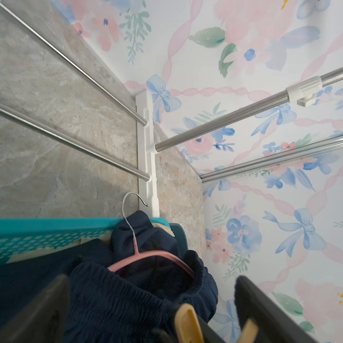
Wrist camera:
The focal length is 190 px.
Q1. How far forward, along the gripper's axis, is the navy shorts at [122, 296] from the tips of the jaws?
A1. 0.051 m more.

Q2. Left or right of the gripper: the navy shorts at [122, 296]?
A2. Left, as far as I can tell.

